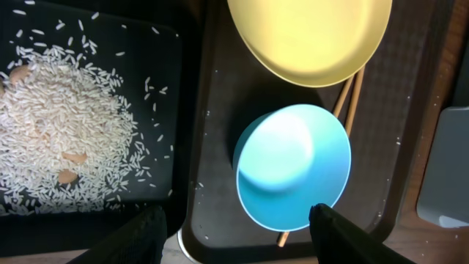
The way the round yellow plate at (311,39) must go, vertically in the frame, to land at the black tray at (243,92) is down.
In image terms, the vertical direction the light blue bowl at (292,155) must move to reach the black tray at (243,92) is up.
